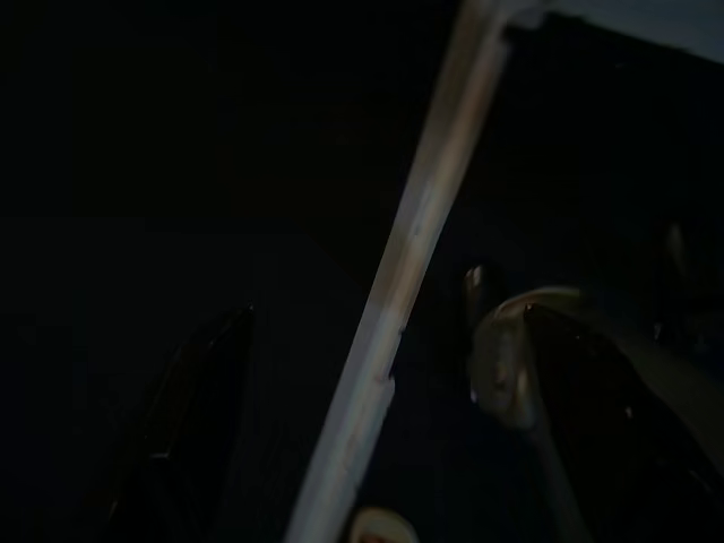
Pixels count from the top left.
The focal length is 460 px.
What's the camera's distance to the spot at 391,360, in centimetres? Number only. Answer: 69.1
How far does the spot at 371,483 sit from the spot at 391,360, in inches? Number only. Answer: 7.6
